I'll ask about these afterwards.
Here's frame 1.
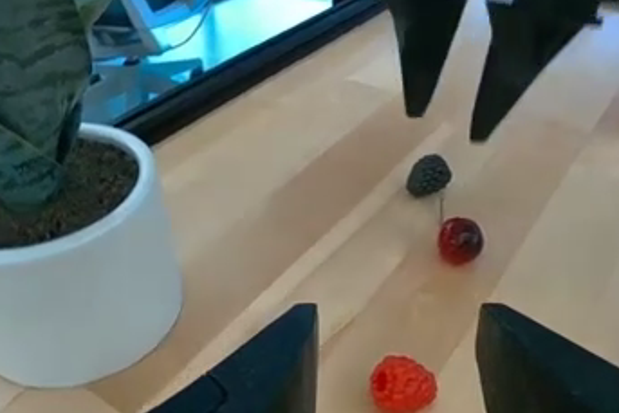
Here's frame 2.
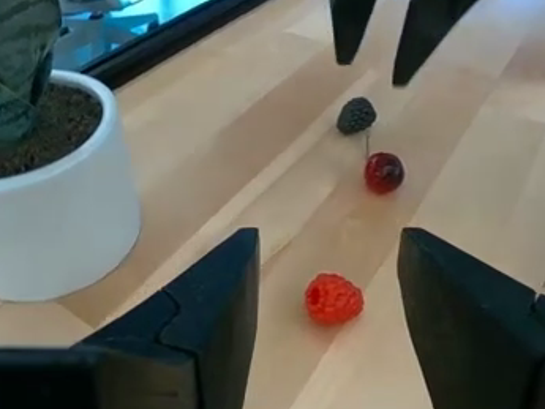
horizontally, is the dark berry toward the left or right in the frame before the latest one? right
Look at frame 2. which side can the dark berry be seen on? right
